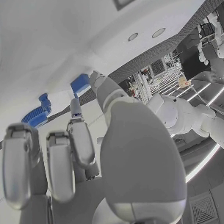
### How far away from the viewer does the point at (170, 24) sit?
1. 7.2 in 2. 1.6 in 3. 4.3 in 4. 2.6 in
3.

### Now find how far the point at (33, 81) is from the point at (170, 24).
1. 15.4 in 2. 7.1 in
2.

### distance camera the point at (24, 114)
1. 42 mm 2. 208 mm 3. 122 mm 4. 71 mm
3.

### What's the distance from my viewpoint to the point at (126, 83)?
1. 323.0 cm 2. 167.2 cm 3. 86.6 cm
2.

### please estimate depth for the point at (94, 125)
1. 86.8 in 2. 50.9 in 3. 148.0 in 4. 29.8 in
2.

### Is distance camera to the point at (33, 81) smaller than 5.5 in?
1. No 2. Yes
2.

